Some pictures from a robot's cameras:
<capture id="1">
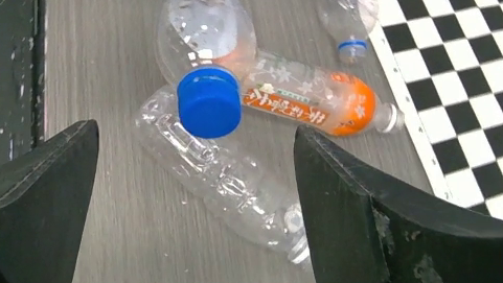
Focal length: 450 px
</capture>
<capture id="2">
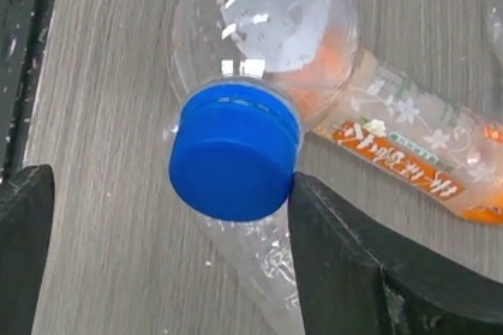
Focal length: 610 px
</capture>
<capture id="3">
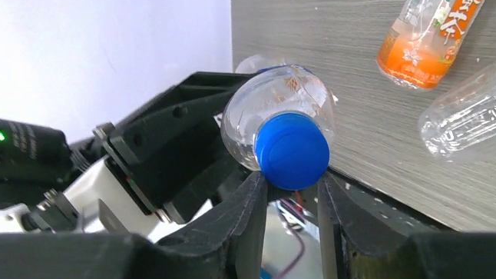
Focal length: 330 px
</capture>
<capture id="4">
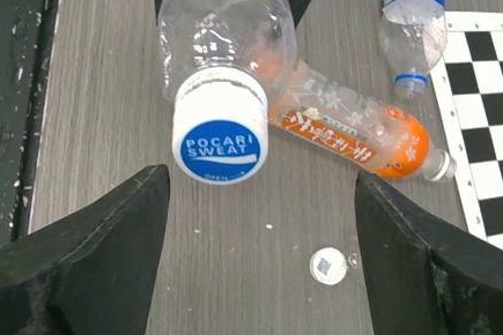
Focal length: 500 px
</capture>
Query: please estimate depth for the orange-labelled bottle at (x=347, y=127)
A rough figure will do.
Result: It's 16 inches away.
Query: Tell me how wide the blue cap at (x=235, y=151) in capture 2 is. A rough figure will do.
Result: I'd estimate 1 inch.
